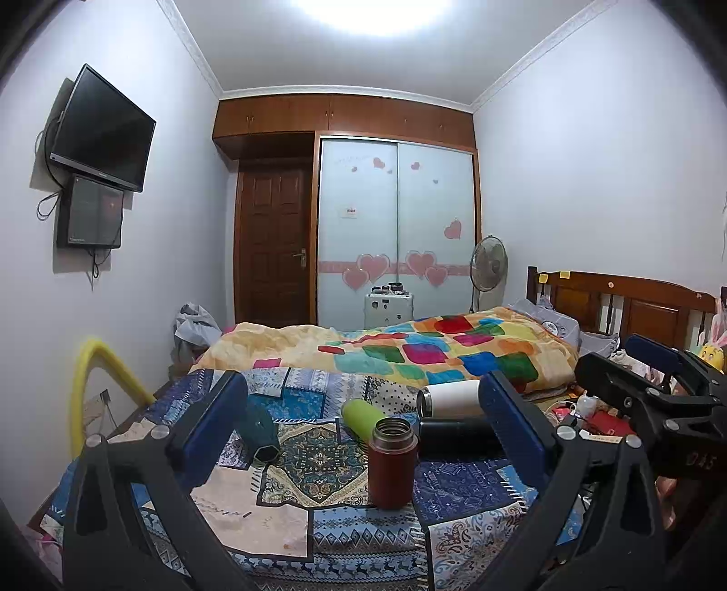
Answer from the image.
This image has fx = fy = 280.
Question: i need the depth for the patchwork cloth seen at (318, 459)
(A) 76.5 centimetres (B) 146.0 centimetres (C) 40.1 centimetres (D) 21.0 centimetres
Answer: C

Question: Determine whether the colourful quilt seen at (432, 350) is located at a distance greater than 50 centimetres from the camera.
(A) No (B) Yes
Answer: B

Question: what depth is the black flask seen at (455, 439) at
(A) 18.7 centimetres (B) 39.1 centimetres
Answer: B

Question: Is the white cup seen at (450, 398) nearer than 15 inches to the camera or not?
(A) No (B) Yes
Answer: A

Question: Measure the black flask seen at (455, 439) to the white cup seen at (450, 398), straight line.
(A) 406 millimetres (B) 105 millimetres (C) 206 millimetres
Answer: B

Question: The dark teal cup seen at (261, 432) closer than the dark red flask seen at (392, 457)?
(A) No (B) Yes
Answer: A

